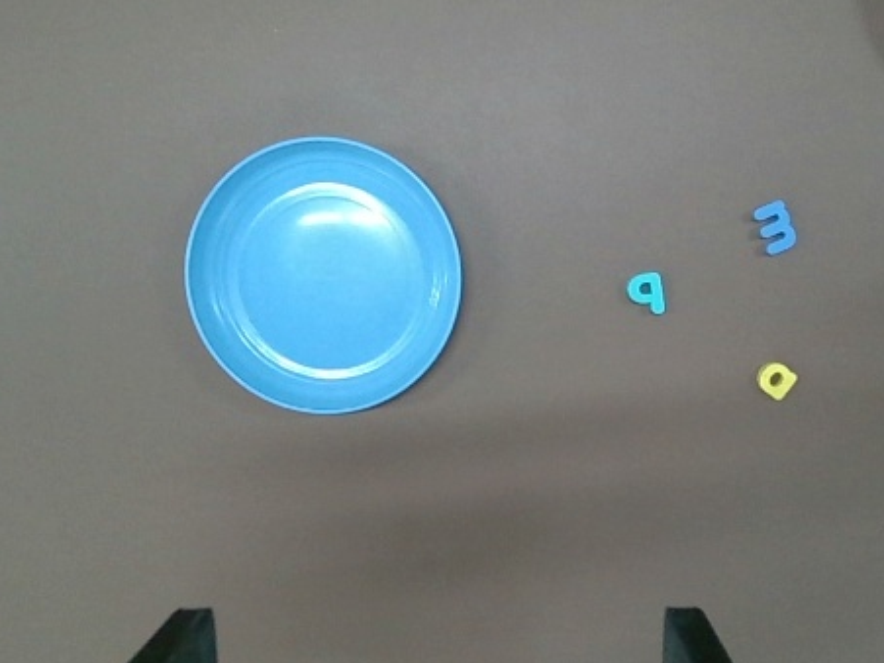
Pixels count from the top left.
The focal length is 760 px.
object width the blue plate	198 mm
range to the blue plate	558 mm
